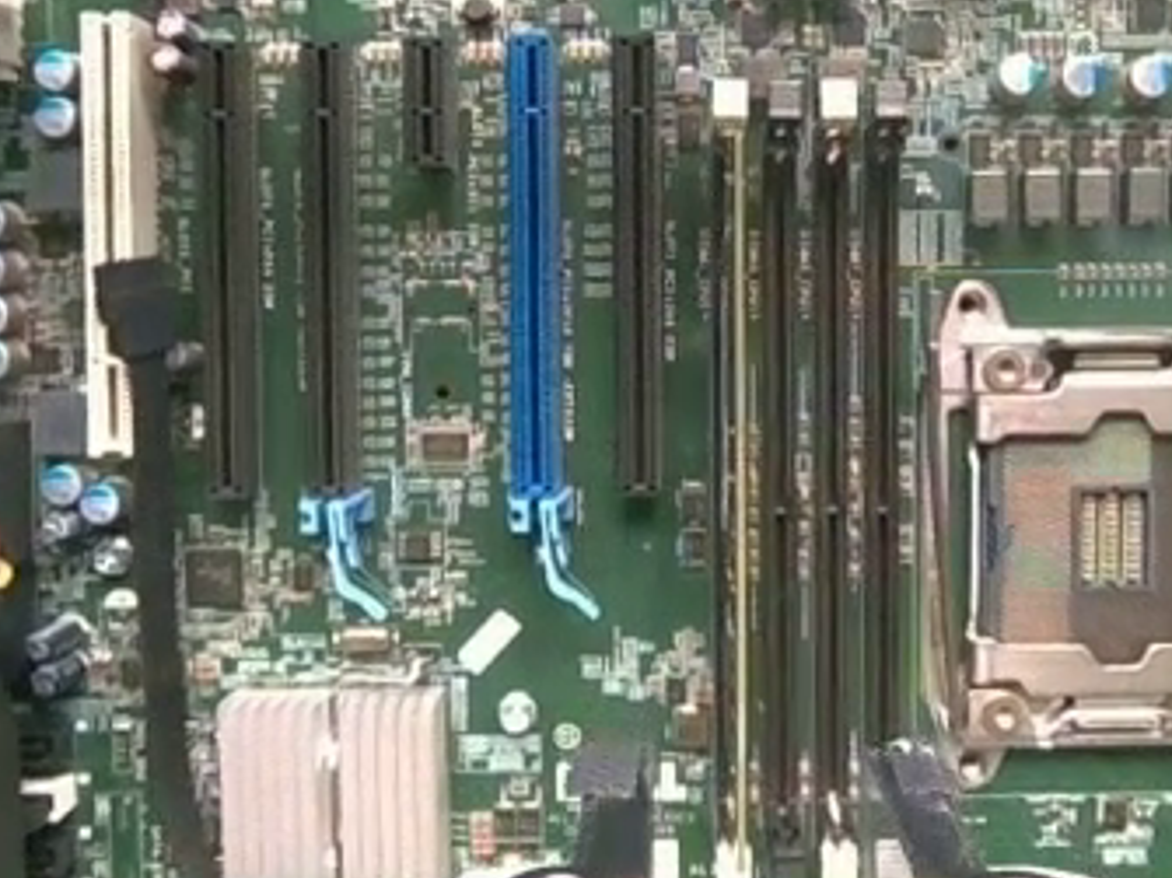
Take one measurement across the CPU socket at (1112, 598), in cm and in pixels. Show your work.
Physical span: about 8.4 cm
Edges: (1112, 330), (1112, 746)
Span in pixels = 746 - 330 = 416 px
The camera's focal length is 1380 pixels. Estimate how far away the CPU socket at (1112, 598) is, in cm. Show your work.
Depth = focal length * physical span / span in pixels = 1380 * 8.4 / 416 = 27.9 cm
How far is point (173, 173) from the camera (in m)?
0.279
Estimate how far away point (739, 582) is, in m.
0.277
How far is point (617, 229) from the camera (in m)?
0.275
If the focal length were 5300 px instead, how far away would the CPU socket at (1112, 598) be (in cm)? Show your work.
Depth = focal length * physical span / span in pixels = 5300 * 8.4 / 416 = 107.0 cm
